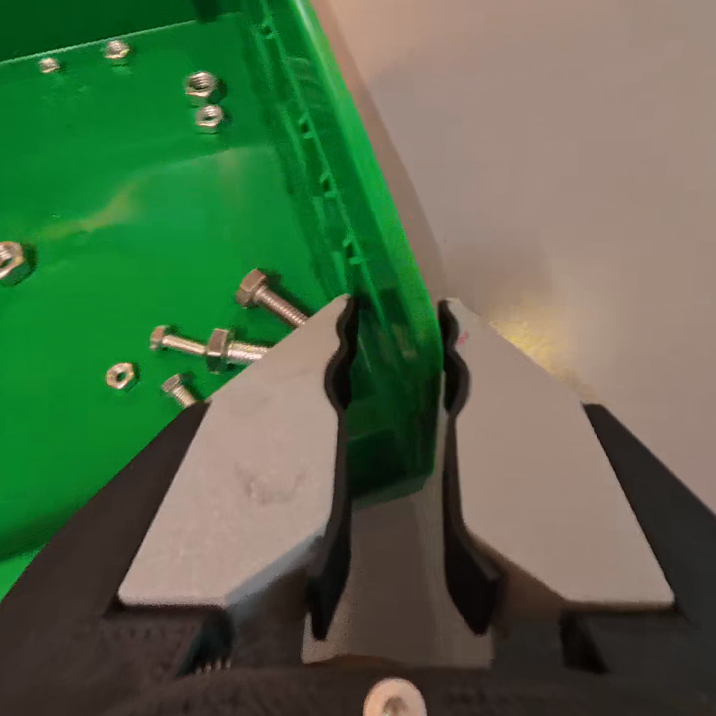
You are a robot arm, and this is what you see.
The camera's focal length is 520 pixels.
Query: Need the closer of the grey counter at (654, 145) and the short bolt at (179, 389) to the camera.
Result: short bolt
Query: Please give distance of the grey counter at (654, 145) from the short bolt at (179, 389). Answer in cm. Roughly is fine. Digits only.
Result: 24
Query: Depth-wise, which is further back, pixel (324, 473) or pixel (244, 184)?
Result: pixel (244, 184)
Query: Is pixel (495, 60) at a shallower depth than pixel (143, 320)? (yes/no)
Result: No
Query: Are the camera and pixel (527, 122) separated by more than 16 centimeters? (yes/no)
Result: Yes
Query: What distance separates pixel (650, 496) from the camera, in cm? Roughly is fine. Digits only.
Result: 7
